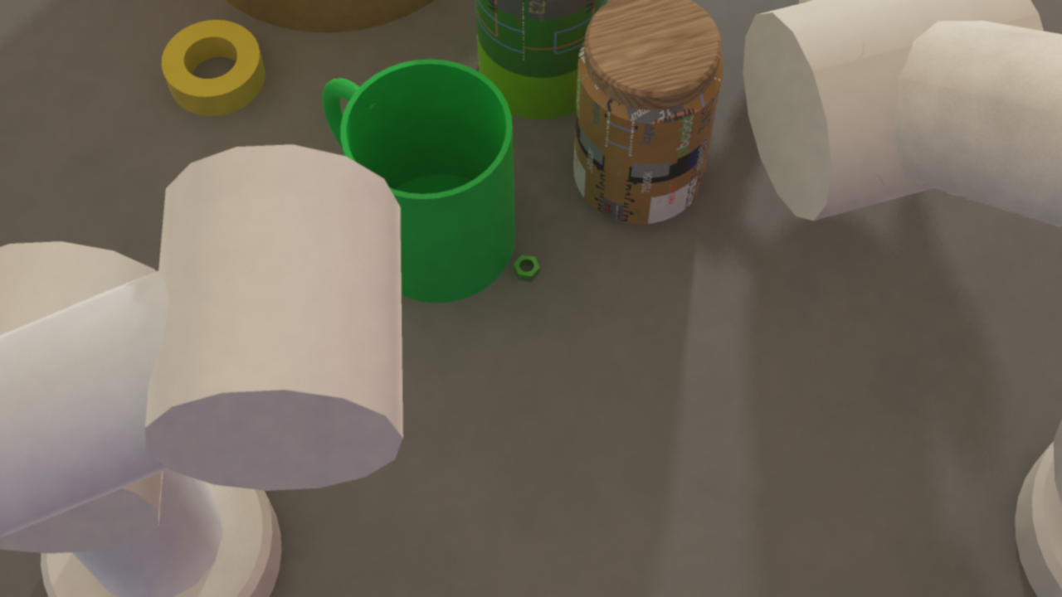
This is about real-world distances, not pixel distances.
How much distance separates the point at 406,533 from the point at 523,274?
0.160 meters

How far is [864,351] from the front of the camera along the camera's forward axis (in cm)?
74.0

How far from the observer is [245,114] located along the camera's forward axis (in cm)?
81.9

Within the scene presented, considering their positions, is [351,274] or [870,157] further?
[870,157]

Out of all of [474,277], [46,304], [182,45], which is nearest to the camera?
[46,304]

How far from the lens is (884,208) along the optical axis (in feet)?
2.576

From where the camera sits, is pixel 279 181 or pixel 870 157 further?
pixel 870 157

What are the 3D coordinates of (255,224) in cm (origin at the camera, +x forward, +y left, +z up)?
(44.5, 9.0, 2.4)

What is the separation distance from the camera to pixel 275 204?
0.449 metres

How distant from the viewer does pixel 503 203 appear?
2.326 feet

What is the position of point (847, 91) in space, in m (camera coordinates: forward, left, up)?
(0.591, -0.137, 0.090)

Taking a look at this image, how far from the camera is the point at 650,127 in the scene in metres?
0.693

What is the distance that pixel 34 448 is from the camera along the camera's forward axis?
1.455ft

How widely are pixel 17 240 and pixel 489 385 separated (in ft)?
0.937

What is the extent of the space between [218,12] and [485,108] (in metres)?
0.237

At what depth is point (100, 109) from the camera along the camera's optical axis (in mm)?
822

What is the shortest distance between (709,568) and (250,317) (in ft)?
1.101
